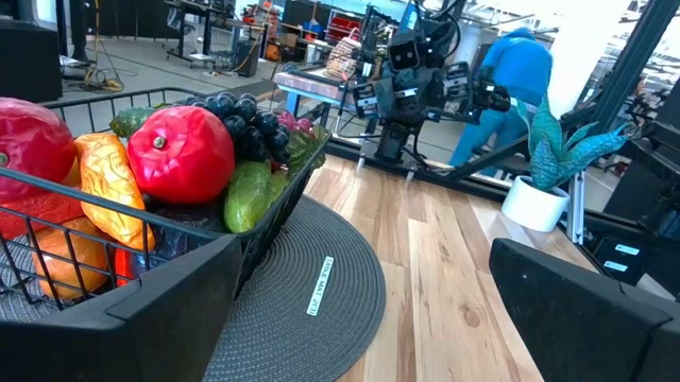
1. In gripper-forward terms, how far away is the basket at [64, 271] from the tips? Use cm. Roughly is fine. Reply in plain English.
Roughly 11 cm ahead of the tips.
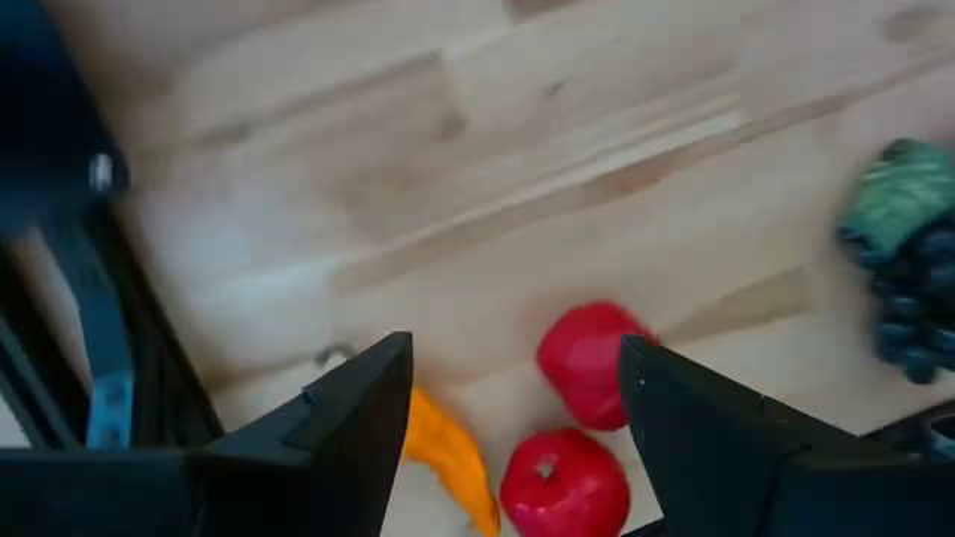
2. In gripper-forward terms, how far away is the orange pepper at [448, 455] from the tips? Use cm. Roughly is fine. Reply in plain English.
Roughly 12 cm ahead of the tips.
